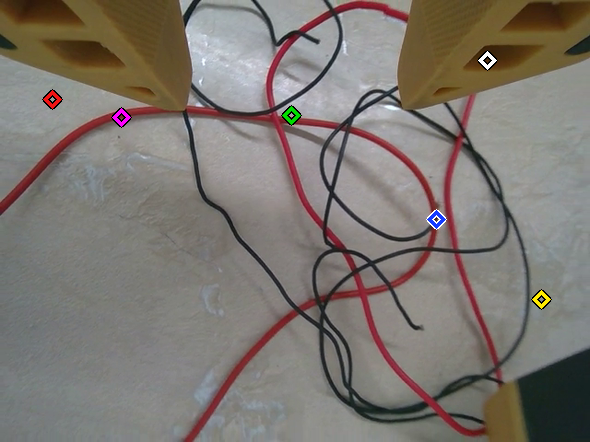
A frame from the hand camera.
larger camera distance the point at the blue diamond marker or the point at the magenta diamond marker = The point at the blue diamond marker
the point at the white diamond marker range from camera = 73 mm
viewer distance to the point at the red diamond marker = 152 mm
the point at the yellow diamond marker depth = 200 mm
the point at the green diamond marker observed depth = 174 mm
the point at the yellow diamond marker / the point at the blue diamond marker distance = 78 mm
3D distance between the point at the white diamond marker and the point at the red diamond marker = 163 mm
